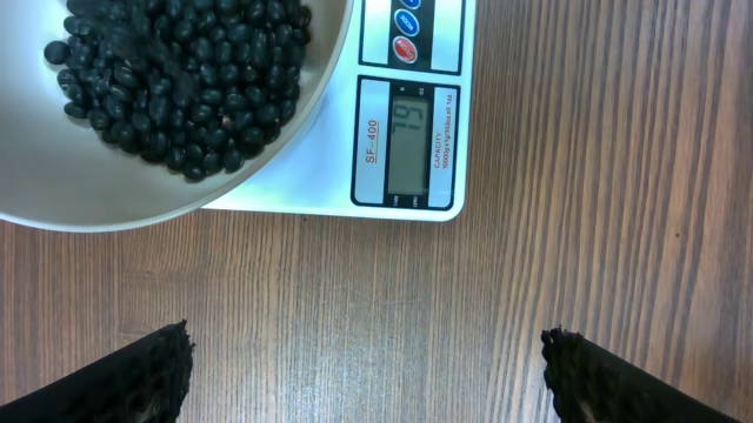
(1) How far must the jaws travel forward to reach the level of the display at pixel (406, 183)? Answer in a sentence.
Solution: Looking down the gripper's axis, the fingertips are behind the display at pixel (406, 183) by 11.8cm.
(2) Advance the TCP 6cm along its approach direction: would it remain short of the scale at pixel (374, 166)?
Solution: yes
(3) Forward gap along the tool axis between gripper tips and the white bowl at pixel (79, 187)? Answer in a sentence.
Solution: Looking down the gripper's axis, the fingertips are behind the white bowl at pixel (79, 187) by 6.7cm.
